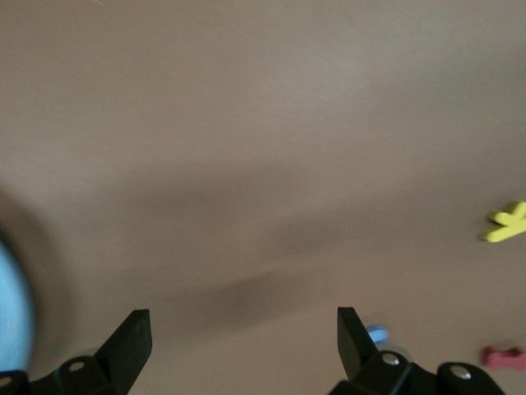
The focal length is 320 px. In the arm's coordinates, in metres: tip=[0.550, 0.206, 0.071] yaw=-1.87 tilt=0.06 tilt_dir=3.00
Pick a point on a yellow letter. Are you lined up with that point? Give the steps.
Yellow letter: at (507, 223)
Going straight down, the gripper lands at: (248, 261)
Offset right in the picture ≈ 0.193 m
Offset up in the picture ≈ 0.026 m
Picture right, in the arm's axes = (cos(yaw), sin(yaw)) = (cos(-1.87), sin(-1.87)) = (-0.295, -0.956)
Picture up, in the arm's axes = (-sin(yaw), cos(yaw)) = (0.956, -0.295)
Move = offset right · picture right + offset up · picture up = 0.193 · (-0.295, -0.956) + 0.026 · (0.956, -0.295) = (-0.032, -0.192) m
New position = tip + move = (0.550, 0.206) + (-0.032, -0.192) = (0.518, 0.014) m
Length of the move = √((-0.032)² + (-0.192)²) = 0.195 m
Lined up (within 0.02 m)? 0.195 ≥ 0.02, so no
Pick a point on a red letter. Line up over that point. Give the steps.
Red letter: at (503, 356)
Going straight down, the gripper lands at: (248, 261)
Offset right in the picture ≈ 0.204 m
Offset up in the picture ≈ -0.086 m
Picture right, in the arm's axes = (cos(yaw), sin(yaw)) = (cos(-1.87), sin(-1.87)) = (-0.295, -0.956)
Picture up, in the arm's axes = (-sin(yaw), cos(yaw)) = (0.956, -0.295)
Move = offset right · picture right + offset up · picture up = 0.204 · (-0.295, -0.956) + (-0.086) · (0.956, -0.295) = (-0.142, -0.170) m
New position = tip + move = (0.550, 0.206) + (-0.142, -0.170) = (0.408, 0.036) m
Length of the move = √((-0.142)² + (-0.170)²) = 0.222 m
Lined up before the move (within 0.02 m)? 0.222 ≥ 0.02, so no
